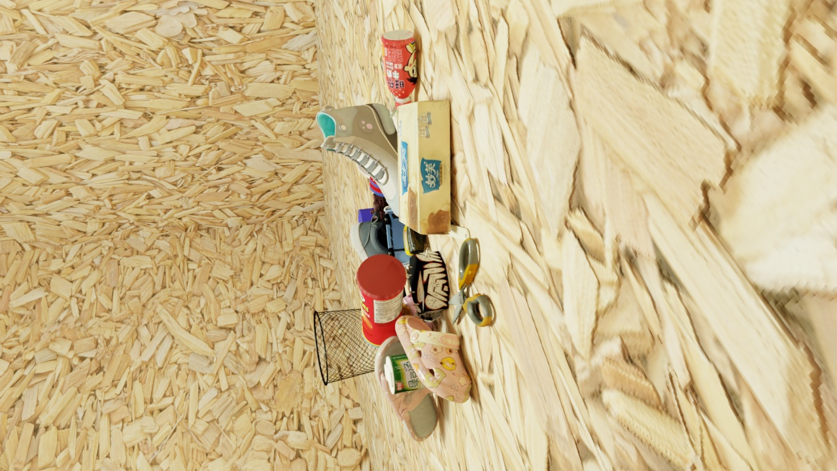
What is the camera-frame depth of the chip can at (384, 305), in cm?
111.1
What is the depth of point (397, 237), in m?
1.243
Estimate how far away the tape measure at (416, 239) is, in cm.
118.8
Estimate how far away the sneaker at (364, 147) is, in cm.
116.5
